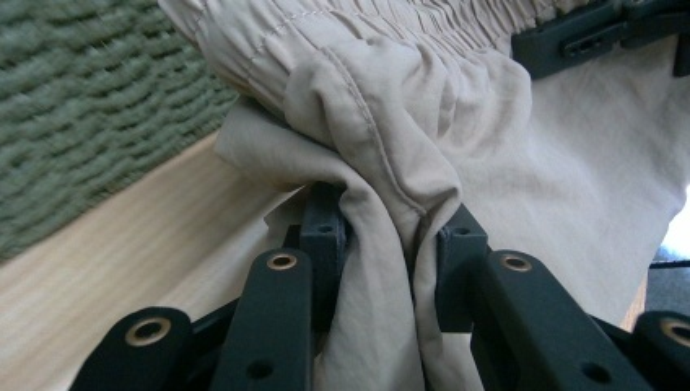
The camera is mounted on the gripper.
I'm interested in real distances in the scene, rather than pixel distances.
(1) Distance of pixel column 537, row 21 relative to pixel column 370, row 207?
Solution: 0.142m
(2) Please identify which of pixel column 375, row 370 and pixel column 537, row 21 is nearest the camera.
Solution: pixel column 375, row 370
(3) I need the actual distance from pixel column 396, row 224 to pixel column 682, row 144, not the on-screen one.
Solution: 0.175m
(4) How much distance lies between pixel column 375, row 370 and pixel column 671, row 85, point to point?
Solution: 0.195m
(5) How far off is pixel column 682, row 144 from whoever took this picture?
Solution: 0.169m
(6) If I'm looking through this camera, how far away is pixel column 370, row 207?
Solution: 0.082m
